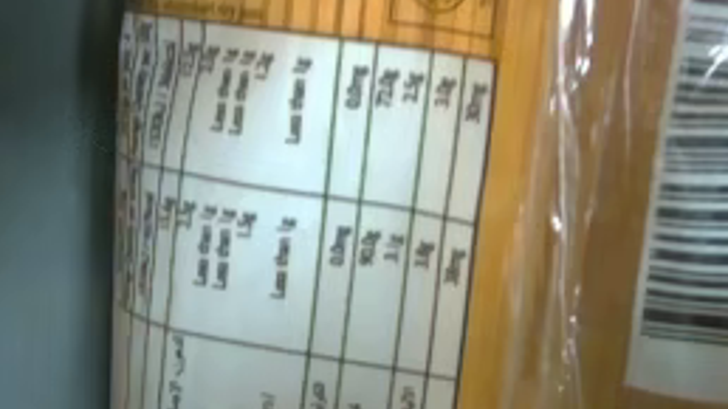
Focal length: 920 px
From this vantage point, how far off is pixel (503, 407)? Answer in a sentence.
From where the picture was taken, pixel (503, 407) is about 91 mm away.
For this image, determine the depth of pixel (385, 150). Answer in a sentence.
Seen from the camera, pixel (385, 150) lies at a depth of 88 mm.
Is the camera more than 130 mm away from pixel (182, 7)?
No
Taking 76 mm as the threshold, is pixel (167, 320) beyond it from the camera?
Yes
How far does pixel (342, 162) lie from the point of view of this shot? Answer in a sentence.
The distance between the camera and pixel (342, 162) comes out to 89 mm.
How far is pixel (447, 370) from me, looking through this camera? Answer in a sentence.
The distance between the camera and pixel (447, 370) comes out to 91 mm.
